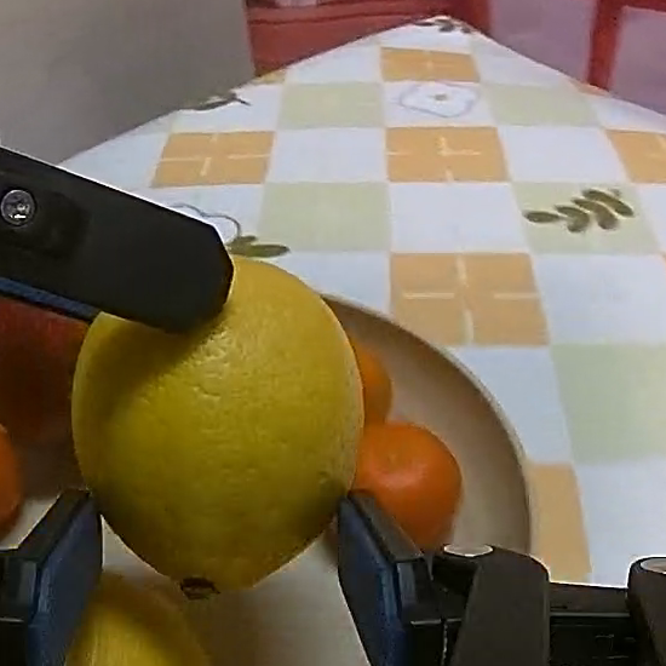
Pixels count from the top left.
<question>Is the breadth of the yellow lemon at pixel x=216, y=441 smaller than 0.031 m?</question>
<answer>no</answer>
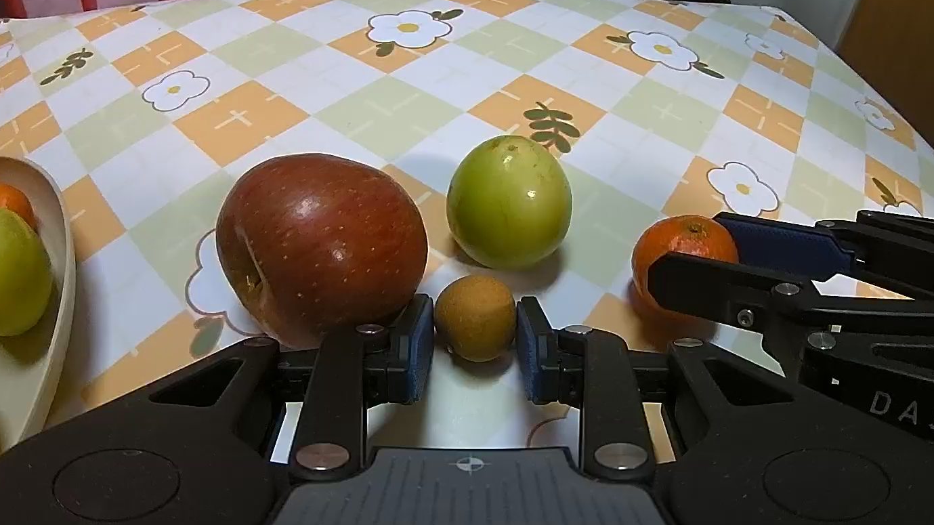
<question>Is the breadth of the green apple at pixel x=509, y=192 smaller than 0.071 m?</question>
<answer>yes</answer>
